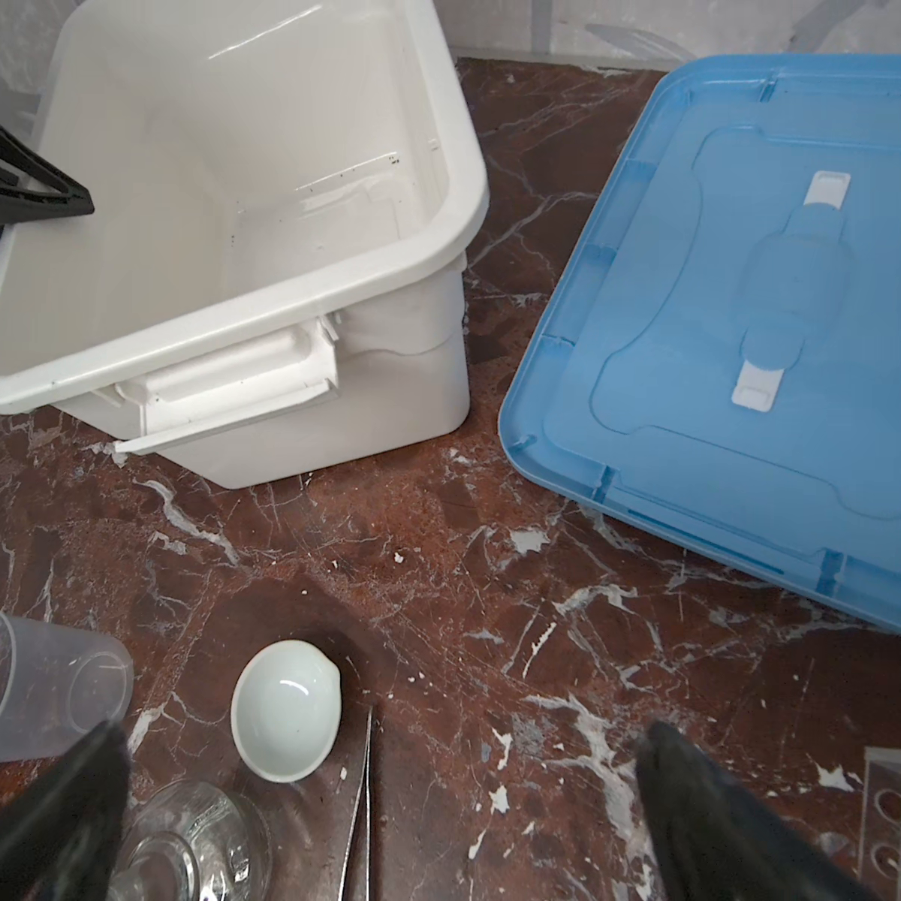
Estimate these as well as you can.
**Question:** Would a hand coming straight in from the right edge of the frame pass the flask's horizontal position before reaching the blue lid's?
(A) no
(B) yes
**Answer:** (A)

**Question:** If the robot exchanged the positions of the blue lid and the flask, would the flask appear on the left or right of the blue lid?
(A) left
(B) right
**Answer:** (B)

